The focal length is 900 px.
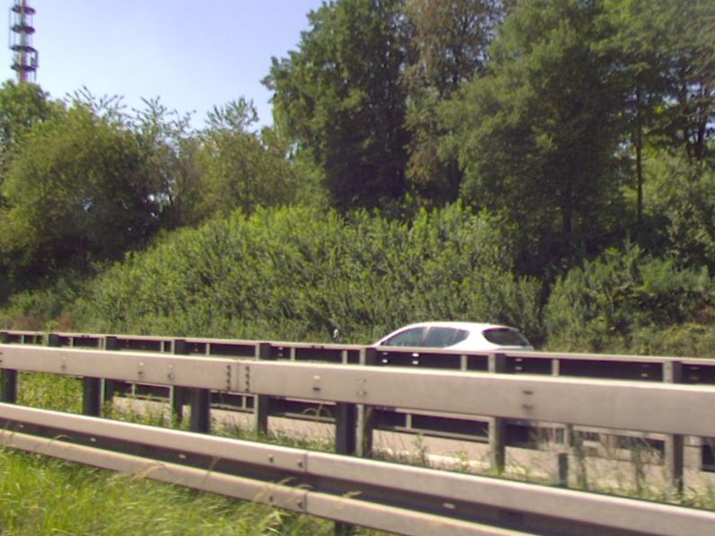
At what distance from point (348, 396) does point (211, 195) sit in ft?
144

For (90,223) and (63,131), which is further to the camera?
(63,131)

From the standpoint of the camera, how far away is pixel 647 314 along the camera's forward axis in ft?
91.6

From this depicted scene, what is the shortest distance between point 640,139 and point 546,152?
7.41 meters

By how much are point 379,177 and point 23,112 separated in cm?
3560

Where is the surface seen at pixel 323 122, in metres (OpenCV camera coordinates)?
(-1.43, -6.18, 39.46)

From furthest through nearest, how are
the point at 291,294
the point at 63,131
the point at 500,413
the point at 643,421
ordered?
the point at 63,131 > the point at 291,294 > the point at 500,413 > the point at 643,421

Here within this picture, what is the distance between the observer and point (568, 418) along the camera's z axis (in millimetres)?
14112

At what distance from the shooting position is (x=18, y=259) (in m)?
64.6

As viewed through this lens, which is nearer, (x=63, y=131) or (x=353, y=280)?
(x=353, y=280)

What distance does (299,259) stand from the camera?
4013cm

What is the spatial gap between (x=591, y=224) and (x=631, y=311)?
16.3 feet

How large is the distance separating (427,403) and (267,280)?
23408 millimetres

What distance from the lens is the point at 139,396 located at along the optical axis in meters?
8.87

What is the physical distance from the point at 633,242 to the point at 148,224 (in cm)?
3515

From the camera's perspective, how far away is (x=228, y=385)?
68.6 ft

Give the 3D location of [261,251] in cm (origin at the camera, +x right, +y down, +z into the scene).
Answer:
(-454, -73, 4326)

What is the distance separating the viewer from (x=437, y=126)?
3847 cm

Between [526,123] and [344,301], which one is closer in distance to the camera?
[526,123]

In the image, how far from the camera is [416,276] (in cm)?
3507

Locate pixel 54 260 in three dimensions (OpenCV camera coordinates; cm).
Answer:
(-2121, -49, 6411)

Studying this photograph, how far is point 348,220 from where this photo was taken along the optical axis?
1613 inches

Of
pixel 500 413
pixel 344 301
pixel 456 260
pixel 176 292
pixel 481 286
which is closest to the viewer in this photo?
pixel 500 413
